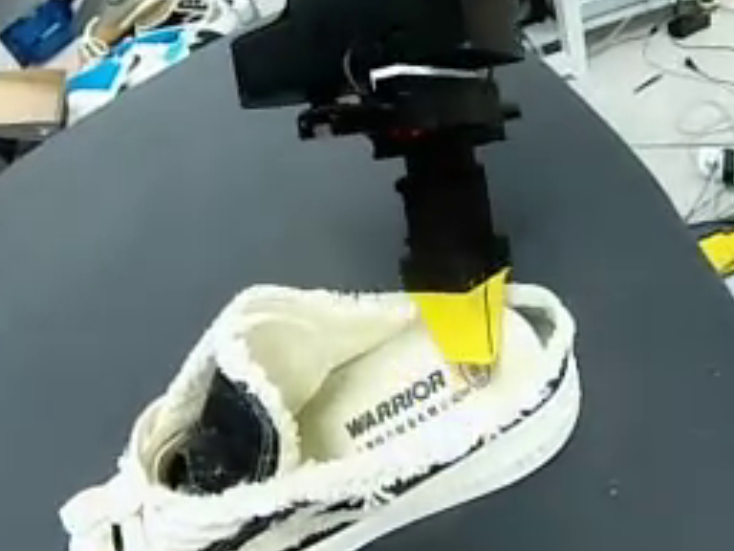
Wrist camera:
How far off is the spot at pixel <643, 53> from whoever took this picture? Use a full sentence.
In camera coordinates, the spot at pixel <643, 53> has a depth of 160.0 cm.
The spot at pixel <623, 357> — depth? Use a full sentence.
In camera coordinates, the spot at pixel <623, 357> has a depth of 26.9 cm.
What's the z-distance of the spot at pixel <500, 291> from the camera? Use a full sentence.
The picture puts the spot at pixel <500, 291> at a depth of 23.4 cm.
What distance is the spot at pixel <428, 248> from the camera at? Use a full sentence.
Seen from the camera, the spot at pixel <428, 248> lies at a depth of 21.4 cm.
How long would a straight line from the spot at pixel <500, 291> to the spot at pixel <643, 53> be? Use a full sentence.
The straight-line distance between the spot at pixel <500, 291> and the spot at pixel <643, 53> is 171.5 cm.
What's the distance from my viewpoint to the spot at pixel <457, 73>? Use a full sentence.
The picture puts the spot at pixel <457, 73> at a depth of 20.4 cm.
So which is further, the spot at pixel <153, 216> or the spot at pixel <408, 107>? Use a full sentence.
Out of the spot at pixel <153, 216> and the spot at pixel <408, 107>, the one further from the camera is the spot at pixel <153, 216>.
